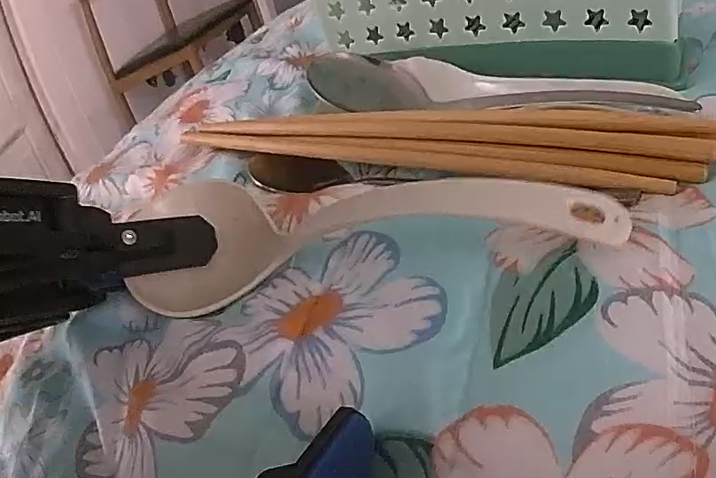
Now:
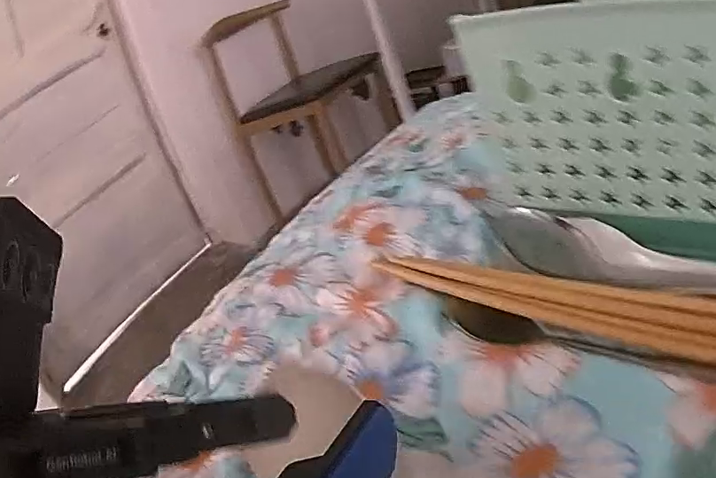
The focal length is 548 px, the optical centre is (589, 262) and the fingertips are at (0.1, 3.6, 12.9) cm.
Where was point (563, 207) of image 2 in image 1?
[388, 48]
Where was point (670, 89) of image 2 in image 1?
out of view
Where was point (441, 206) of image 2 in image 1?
[265, 76]
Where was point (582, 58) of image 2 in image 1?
out of view
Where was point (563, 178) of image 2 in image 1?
[386, 12]
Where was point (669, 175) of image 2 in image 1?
out of view
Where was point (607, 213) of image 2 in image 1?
[437, 47]
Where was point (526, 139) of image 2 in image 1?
out of view
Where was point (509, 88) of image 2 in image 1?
out of view
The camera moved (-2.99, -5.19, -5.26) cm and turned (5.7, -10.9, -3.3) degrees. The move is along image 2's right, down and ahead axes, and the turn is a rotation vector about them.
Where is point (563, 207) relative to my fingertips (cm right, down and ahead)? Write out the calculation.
Match in image 1: (388, 48)
Lens distortion: too large to triangulate
Depth ≈ 31.9 cm
Right of the camera = (x - centre x) × depth / focal length = (563 - 589) × 31.9 / 548 = -1.5 cm
Down from the camera = (y - centre y) × depth / focal length = (207 - 262) × 31.9 / 548 = -3.2 cm
From the fingertips = (right, down, depth) - fingertips = (-1.5, -3.2, 31.9) - (0.1, 3.6, 12.9) = (-1.6, -6.8, 19.0) cm
Between the fingers? no
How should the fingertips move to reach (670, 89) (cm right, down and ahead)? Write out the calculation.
Match in image 1: out of view, so can't triangulate
Depth ≈ 24.6 cm
Right of the camera ≈ 3.8 cm
Down from the camera ≈ -8.1 cm
From the fingertips = (right, down, depth) - fingertips = (3.8, -8.1, 24.6) - (0.1, 3.6, 12.9) = (3.7, -11.7, 11.7) cm
Between the fingers? no
